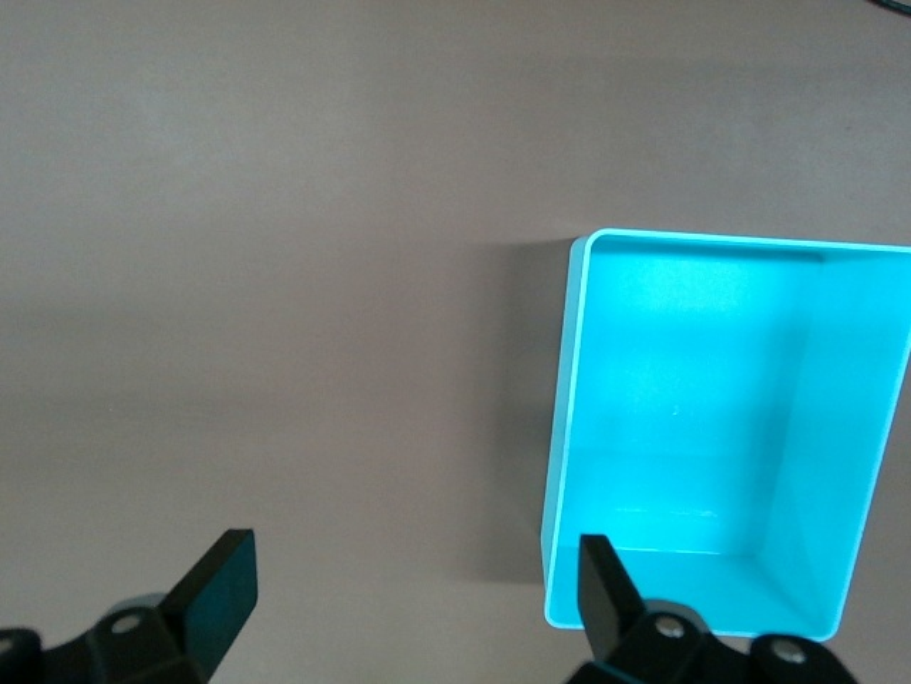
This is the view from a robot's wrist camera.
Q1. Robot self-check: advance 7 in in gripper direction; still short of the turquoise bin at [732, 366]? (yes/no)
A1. Yes.

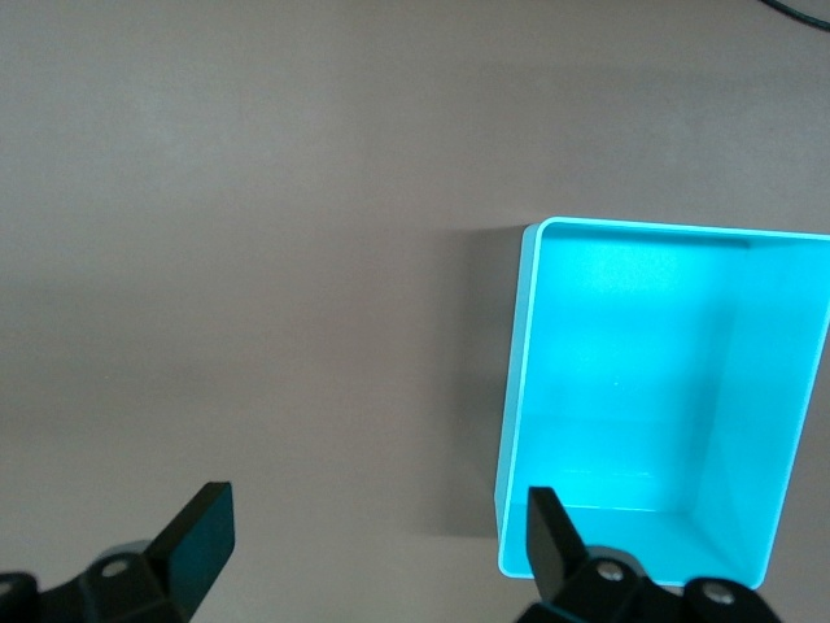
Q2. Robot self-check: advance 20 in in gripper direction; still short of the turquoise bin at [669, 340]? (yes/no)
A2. No.

